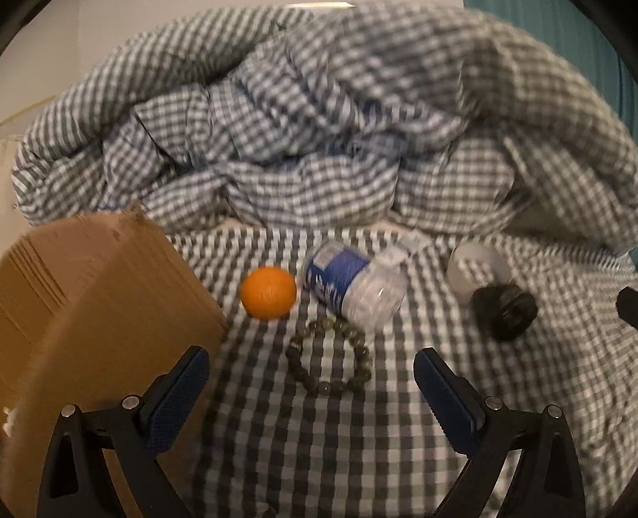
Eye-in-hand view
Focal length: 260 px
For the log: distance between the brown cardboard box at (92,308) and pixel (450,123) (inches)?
14.8 inches
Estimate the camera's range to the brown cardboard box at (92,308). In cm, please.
8.1 centimeters
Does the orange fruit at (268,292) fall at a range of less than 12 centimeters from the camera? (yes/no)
no
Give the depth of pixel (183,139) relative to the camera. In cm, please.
32.9 centimeters
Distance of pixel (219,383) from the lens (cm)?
18.6 centimeters
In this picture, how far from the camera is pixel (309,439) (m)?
0.153 meters
